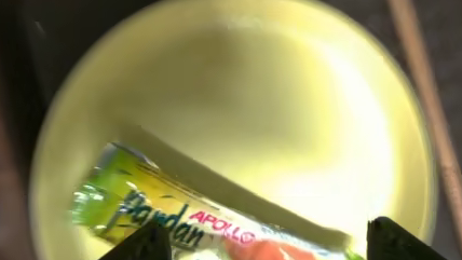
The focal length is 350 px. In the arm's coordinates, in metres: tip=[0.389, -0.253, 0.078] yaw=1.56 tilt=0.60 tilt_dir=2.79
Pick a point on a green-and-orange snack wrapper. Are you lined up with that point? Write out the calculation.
Green-and-orange snack wrapper: pixel (208, 231)
Where the gripper would land if lowered vertically: (226, 198)
Offset right in the image ≈ -0.009 m
Offset up in the image ≈ -0.014 m
Image right, in the arm's axes = (cos(yaw), sin(yaw)) = (cos(1.56), sin(1.56)) = (0.011, 1.000)
Image up, in the arm's axes = (-sin(yaw), cos(yaw)) = (-1.000, 0.011)
Move = offset right · image right + offset up · image up = -0.009 · (0.011, 1.000) + (-0.014) · (-1.000, 0.011) = (0.014, -0.009) m
Goal = tip + move = (0.389, -0.253) + (0.014, -0.009) = (0.403, -0.262) m
Length of the move = √(0.014² + (-0.009)²) = 0.017 m
Lined up (within 0.02 m)? 0.017 < 0.02, so yes
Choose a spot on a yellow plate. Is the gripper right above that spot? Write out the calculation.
Yellow plate: pixel (241, 101)
Where the gripper would land if lowered vertically: (226, 198)
Offset right in the image ≈ 0.006 m
Offset up in the image ≈ 0.048 m
Image right, in the arm's axes = (cos(yaw), sin(yaw)) = (cos(1.56), sin(1.56)) = (0.011, 1.000)
Image up, in the arm's axes = (-sin(yaw), cos(yaw)) = (-1.000, 0.011)
Move = offset right · image right + offset up · image up = 0.006 · (0.011, 1.000) + 0.048 · (-1.000, 0.011) = (-0.048, 0.007) m
Goal = tip + move = (0.389, -0.253) + (-0.048, 0.007) = (0.341, -0.246) m
Length of the move = √((-0.048)² + 0.007²) = 0.049 m
Lined up (within 0.02 m)? 0.049 ≥ 0.02, so no
